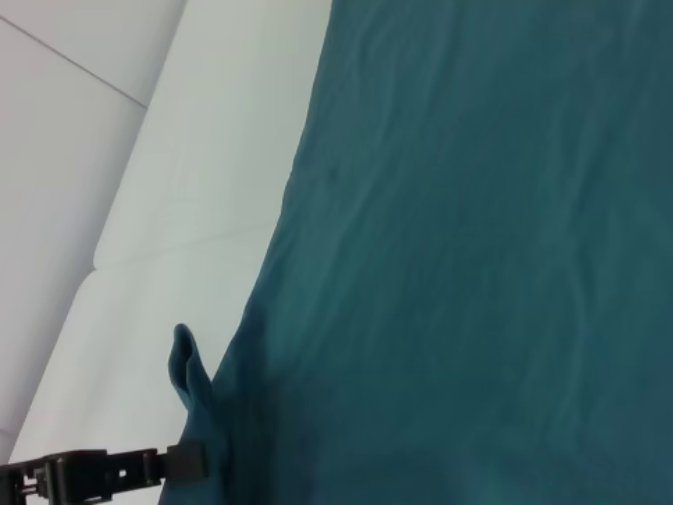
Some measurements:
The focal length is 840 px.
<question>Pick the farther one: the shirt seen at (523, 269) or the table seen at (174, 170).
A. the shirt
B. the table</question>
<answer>B.</answer>
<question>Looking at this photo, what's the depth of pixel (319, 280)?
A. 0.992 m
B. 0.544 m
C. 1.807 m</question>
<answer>B.</answer>
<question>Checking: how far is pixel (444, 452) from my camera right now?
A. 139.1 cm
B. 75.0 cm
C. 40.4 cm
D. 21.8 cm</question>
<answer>C.</answer>
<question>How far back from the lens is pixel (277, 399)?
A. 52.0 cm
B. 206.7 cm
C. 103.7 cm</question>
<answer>A.</answer>
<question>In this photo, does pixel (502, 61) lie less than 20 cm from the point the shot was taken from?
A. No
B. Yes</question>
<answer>A.</answer>
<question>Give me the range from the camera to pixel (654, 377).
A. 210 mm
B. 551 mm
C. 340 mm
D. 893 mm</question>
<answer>C.</answer>
